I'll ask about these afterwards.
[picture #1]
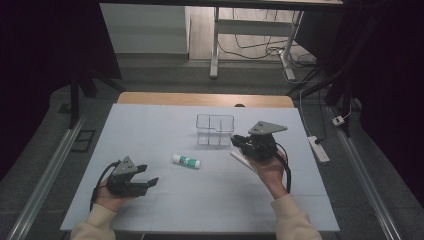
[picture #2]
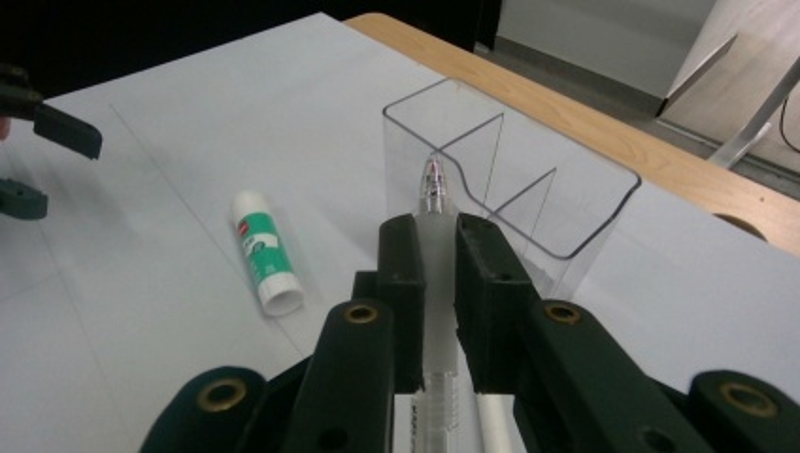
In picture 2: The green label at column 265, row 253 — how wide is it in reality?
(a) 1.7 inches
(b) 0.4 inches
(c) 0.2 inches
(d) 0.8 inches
(d) 0.8 inches

